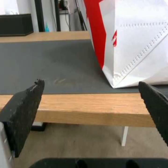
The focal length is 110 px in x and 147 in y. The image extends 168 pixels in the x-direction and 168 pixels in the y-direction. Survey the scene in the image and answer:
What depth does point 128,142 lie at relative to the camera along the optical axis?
107.8cm

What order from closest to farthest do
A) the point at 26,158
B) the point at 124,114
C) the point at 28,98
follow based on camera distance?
1. the point at 28,98
2. the point at 124,114
3. the point at 26,158

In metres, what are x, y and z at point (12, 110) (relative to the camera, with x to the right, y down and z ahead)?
(-0.049, 0.013, 0.077)

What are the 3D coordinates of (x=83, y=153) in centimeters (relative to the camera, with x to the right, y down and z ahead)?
(-0.5, 46.5, 101.7)

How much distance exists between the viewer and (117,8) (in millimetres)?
211

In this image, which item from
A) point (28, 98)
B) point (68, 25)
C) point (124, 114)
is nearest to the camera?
point (28, 98)

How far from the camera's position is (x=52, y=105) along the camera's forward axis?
0.744 ft

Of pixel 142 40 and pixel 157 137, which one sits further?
pixel 157 137

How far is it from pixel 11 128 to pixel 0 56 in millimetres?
462

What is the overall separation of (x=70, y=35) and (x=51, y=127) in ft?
2.78

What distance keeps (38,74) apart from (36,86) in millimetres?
221

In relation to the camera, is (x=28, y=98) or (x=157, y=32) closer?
(x=28, y=98)

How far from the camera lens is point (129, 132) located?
116.1 cm

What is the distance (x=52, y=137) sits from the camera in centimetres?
114.8

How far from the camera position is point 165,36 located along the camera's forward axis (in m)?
0.22

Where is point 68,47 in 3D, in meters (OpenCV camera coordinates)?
(-0.067, -0.118, 0.487)

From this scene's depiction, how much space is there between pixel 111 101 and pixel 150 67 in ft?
0.34

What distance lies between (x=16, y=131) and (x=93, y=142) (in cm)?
110.1

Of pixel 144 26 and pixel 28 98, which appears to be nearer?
pixel 28 98

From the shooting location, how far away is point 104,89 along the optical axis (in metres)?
0.26

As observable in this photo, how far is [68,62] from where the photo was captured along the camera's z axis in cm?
37.5

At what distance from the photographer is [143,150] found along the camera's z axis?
1.03 m

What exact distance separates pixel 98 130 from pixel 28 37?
2.990ft
